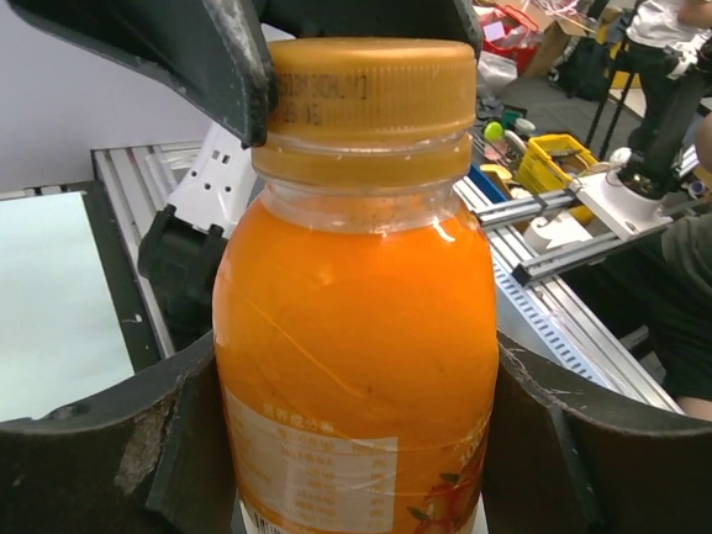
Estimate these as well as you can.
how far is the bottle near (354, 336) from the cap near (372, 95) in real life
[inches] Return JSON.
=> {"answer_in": 1.5}
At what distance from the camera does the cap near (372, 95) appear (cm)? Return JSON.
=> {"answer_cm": 7.3}
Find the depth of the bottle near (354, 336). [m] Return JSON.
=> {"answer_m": 0.082}
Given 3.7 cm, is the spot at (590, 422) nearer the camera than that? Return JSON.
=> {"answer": false}
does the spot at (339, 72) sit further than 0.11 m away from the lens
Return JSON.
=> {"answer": false}
